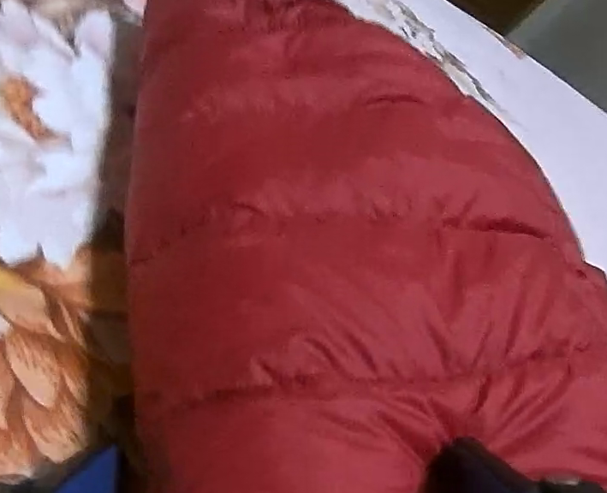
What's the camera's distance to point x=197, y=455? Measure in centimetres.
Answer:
about 11.4 cm
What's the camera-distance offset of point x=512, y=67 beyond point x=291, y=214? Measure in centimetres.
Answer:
about 41.7 cm
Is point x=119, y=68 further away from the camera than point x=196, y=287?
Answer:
yes
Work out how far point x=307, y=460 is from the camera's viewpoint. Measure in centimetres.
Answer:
about 11.0 cm
